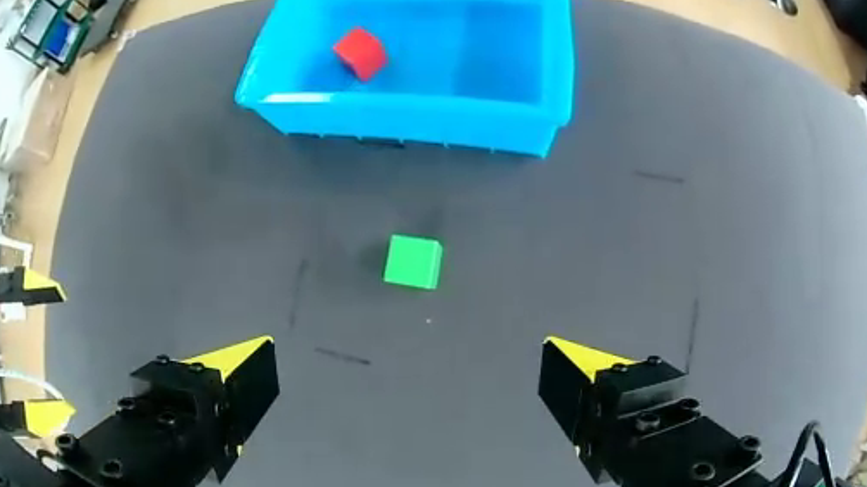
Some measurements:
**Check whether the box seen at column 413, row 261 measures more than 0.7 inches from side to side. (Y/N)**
Y

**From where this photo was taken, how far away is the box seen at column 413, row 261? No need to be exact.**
23 centimetres

